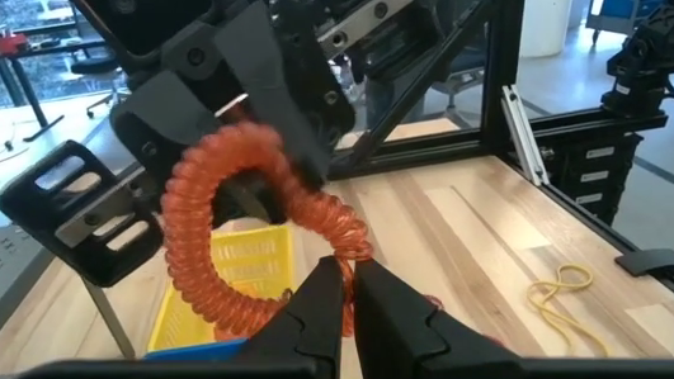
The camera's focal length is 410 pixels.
Estimate the camera's range to the point at [103, 86]. Round it. Tell me briefly.
=> Its depth is about 3.98 m.
Estimate the distance between the camera and the point at [514, 246]. Round it. Tell me briefly.
=> 0.46 m.
Of the point at [17, 105] and the point at [500, 36], is the latter farther from the camera?
=> No.
I want to know how far the point at [358, 31] is from the camera. Round it. Tell me briefly.
=> Roughly 0.17 m.
Give the depth of the point at [123, 230] relative to the camera. Round it. Tell me briefly.
=> Approximately 0.17 m.
Length of the straight line joining the point at [519, 347] and the point at [17, 105]? Round it. Tell me briefly.
=> I'd say 4.98 m.
